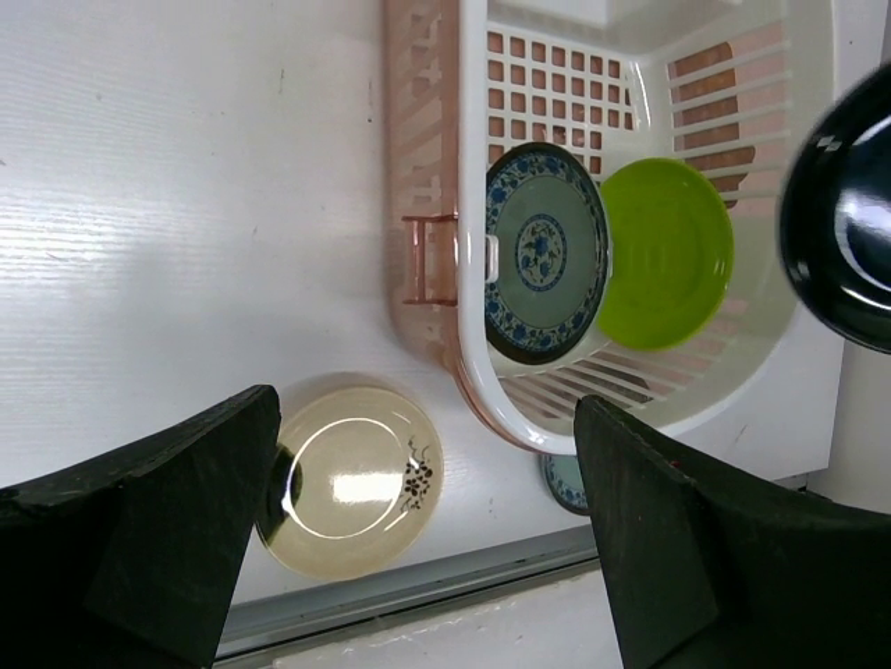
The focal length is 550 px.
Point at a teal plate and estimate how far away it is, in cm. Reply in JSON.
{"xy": [546, 212], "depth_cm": 36.5}
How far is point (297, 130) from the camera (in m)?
0.38
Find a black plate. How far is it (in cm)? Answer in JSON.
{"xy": [837, 202], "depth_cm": 25.9}
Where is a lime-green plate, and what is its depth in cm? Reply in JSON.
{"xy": [670, 222], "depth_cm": 42.1}
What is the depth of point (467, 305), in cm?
27.2
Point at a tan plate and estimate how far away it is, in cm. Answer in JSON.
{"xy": [354, 488], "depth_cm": 42.9}
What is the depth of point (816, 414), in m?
0.76
